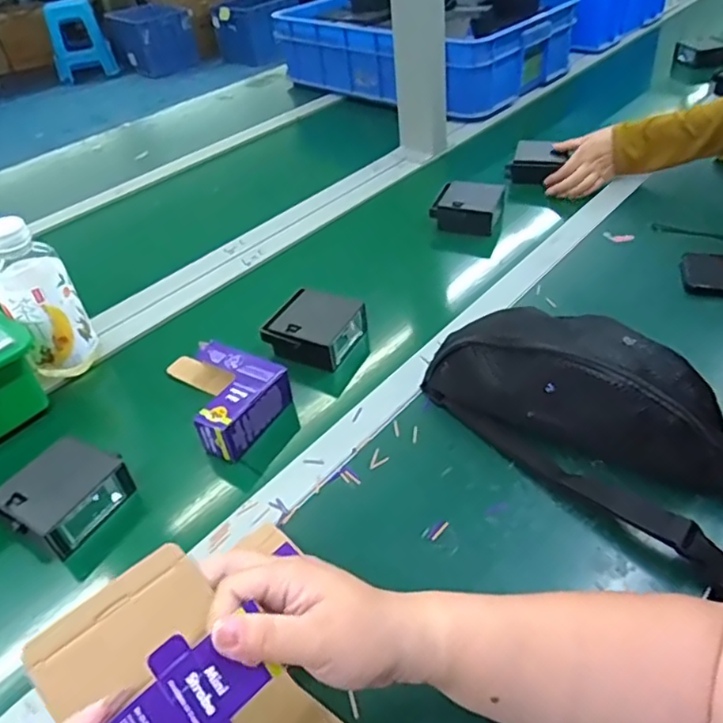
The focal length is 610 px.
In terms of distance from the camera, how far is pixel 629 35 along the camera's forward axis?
1478 millimetres

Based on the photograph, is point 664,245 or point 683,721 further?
point 664,245

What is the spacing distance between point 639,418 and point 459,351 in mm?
168

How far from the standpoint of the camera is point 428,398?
0.623m

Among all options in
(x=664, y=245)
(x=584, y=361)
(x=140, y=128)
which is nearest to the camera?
(x=584, y=361)

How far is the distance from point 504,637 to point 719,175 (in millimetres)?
823

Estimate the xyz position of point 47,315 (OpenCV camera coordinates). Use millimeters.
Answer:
(-331, -50, 651)

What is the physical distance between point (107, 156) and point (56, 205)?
0.168 m

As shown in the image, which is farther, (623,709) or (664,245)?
(664,245)

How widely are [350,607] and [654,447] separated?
0.986 feet

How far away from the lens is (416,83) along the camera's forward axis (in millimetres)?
1004

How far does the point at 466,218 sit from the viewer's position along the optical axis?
84.6cm

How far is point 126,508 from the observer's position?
57.9cm

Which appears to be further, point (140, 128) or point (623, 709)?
point (140, 128)

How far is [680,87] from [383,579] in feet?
4.536

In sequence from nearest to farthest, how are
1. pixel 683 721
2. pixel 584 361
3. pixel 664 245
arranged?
pixel 683 721, pixel 584 361, pixel 664 245

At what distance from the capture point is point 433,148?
105.4 cm

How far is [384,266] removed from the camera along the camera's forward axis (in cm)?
141.6

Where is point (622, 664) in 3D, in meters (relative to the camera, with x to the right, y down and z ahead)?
(0.145, 0.166, 0.343)

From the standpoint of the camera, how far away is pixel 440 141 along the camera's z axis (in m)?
1.048

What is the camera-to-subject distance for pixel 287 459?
23.91 inches

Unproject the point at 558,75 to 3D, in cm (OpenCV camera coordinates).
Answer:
(42.3, -61.2, 125.1)

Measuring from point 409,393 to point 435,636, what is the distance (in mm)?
313
